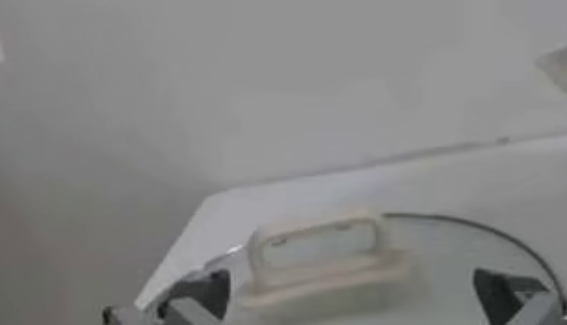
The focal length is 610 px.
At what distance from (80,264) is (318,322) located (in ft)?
1.487

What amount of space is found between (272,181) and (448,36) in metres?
0.246

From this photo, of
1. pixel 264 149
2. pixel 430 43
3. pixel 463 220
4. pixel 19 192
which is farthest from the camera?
pixel 19 192

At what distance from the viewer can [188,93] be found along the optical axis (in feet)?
2.194

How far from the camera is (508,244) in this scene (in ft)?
1.421

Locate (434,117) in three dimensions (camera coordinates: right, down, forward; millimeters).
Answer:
(162, -48, 644)

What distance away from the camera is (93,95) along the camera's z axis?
2.239ft

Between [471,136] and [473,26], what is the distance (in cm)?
11.7

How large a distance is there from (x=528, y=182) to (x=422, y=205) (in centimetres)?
9.8

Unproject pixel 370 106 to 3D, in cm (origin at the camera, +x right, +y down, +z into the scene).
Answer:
(9.5, -6.0, 64.9)

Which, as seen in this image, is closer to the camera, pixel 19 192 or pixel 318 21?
pixel 318 21

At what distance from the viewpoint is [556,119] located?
628 mm

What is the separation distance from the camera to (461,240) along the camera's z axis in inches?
17.91

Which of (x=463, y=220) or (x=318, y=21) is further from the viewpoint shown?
(x=318, y=21)

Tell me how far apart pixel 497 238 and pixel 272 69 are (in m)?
0.307

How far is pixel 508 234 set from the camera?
0.443m

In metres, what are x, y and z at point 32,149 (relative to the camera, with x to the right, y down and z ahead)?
(-0.284, -0.016, 0.713)

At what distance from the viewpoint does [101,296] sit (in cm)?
76.8

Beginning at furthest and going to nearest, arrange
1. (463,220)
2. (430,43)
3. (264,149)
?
(264,149), (430,43), (463,220)

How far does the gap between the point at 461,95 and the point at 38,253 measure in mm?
530

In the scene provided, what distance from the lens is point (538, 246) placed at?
0.422 meters

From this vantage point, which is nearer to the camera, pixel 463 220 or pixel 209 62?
pixel 463 220

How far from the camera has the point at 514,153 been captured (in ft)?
1.984
